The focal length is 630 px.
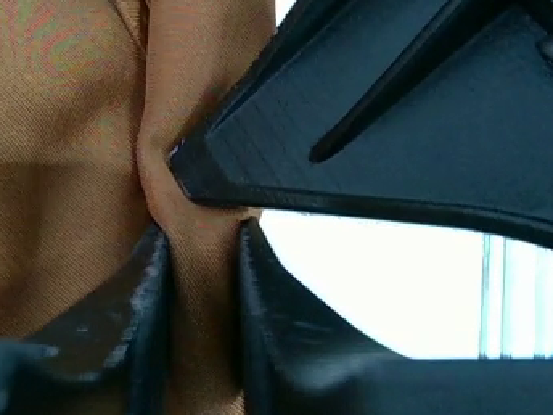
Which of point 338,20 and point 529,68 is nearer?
point 529,68

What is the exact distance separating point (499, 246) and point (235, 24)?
16.8cm

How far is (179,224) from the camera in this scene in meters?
0.135

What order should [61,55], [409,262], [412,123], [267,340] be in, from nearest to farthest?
[267,340], [412,123], [61,55], [409,262]

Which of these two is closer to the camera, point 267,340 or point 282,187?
point 267,340

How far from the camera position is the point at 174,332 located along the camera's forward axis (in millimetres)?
135

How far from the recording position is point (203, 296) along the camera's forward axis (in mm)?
135

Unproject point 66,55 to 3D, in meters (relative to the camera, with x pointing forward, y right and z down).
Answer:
(0.135, -0.047, -0.034)

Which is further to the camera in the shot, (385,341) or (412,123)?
(385,341)

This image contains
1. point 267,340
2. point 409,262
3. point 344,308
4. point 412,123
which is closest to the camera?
point 267,340

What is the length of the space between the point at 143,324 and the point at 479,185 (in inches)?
2.20

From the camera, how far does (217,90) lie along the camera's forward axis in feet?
0.470

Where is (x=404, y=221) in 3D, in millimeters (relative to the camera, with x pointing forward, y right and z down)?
(109, 21, 2)

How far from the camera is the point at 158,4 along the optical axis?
0.144 metres

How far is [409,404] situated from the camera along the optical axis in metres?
0.036

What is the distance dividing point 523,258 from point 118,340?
233 millimetres

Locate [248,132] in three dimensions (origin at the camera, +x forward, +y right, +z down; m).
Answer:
(0.128, -0.006, -0.015)

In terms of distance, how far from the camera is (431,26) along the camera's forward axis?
0.102m

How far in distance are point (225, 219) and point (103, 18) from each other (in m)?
0.055

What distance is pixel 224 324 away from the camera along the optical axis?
0.454 ft

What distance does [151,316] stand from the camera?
10.8cm

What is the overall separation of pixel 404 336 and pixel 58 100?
0.477 ft

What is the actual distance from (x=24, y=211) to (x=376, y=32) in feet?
0.270
